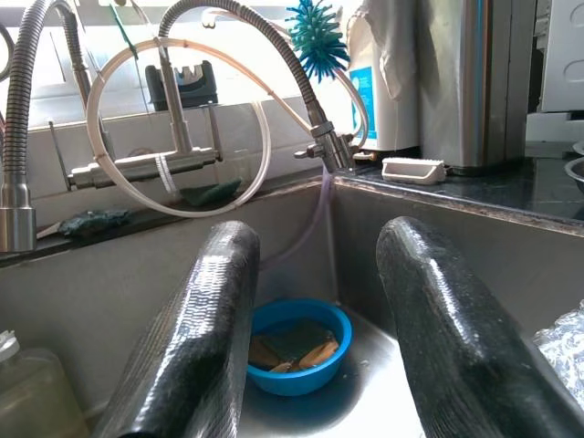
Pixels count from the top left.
Prompt: Is it pixel (487, 209) or pixel (422, 155) that's farther from the camera? Reply in plain English.
Response: Probably pixel (422, 155).

Prompt: 300 millimetres: is the bowl at (299, 342) farther than that from the camera?
Response: yes

Prompt: Is pixel (120, 96) nearer the camera than pixel (458, 211), or is it the reverse? Reply in plain English.
Response: Pixel (458, 211) is closer to the camera.

Prompt: Compared with pixel (72, 392), is pixel (212, 140) closer to the camera?
Response: no

Prompt: What is the distance between the camera and pixel (523, 151) in mm? Reply in plain English.
Response: Close to 470 millimetres.

Prompt: So how far is pixel (120, 96) from pixel (487, 209) in mm? Reply in plain English.
Response: Around 450 millimetres, point to point.

